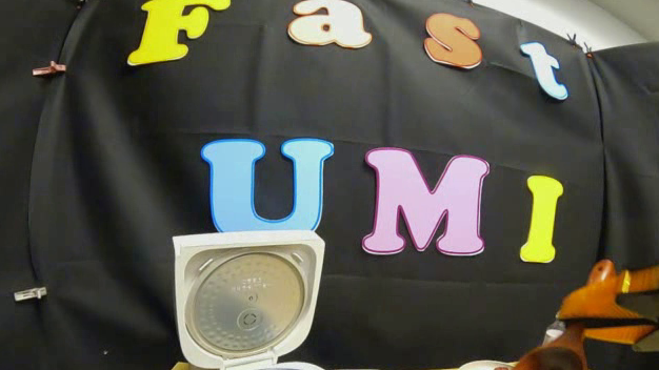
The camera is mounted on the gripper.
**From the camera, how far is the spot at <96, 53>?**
Depth: 81.4 cm.

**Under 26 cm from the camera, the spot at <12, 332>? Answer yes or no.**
No.

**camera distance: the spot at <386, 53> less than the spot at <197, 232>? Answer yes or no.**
No.

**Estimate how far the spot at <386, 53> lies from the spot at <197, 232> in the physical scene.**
About 77.8 cm apart.

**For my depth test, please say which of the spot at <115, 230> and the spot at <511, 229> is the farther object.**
the spot at <511, 229>

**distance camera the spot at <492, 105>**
93.5 cm.

